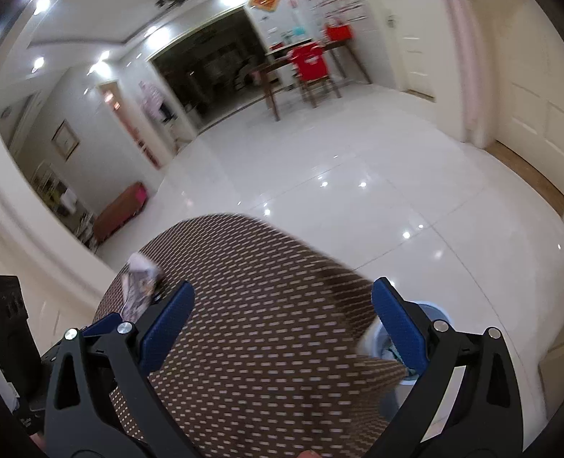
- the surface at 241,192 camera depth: 182.3 cm
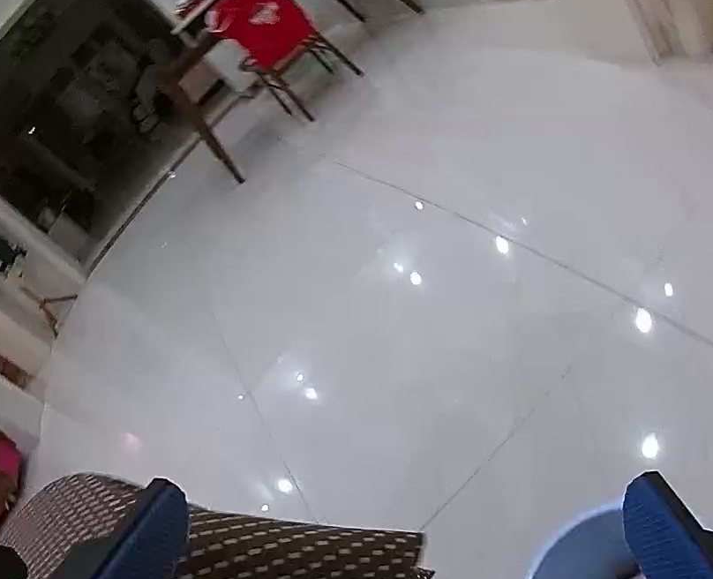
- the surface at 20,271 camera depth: 392.7 cm
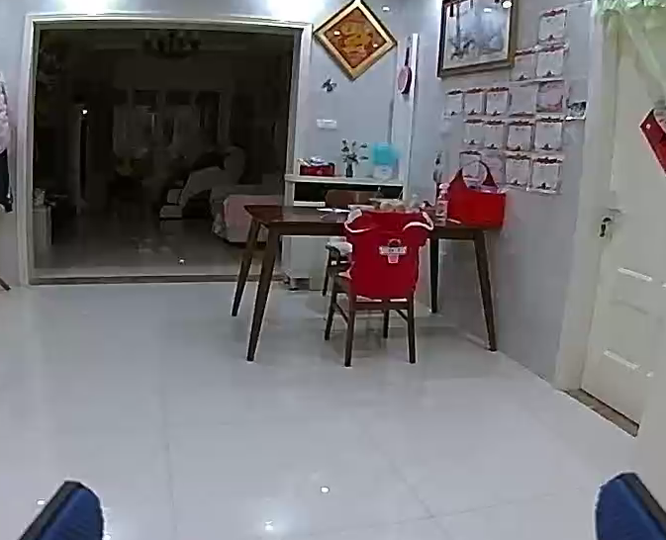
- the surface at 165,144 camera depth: 531.5 cm
